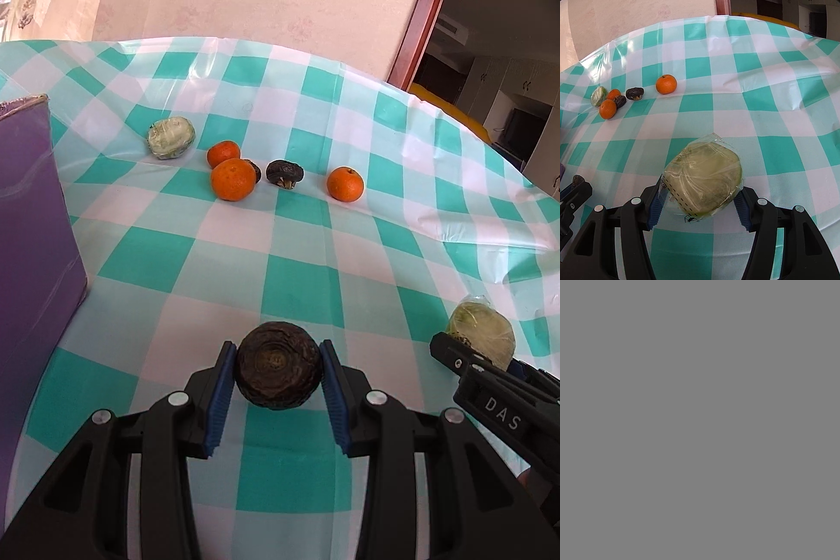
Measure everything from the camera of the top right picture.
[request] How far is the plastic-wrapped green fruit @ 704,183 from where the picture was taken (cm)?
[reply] 8.5 centimeters
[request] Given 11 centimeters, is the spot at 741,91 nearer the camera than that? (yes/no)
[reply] No
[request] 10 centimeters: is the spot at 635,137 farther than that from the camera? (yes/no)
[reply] Yes
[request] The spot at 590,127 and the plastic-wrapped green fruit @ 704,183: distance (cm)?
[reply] 29.8 centimeters
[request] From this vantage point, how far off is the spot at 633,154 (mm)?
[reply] 163 millimeters
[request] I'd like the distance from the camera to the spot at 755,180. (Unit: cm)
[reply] 12.5 centimeters
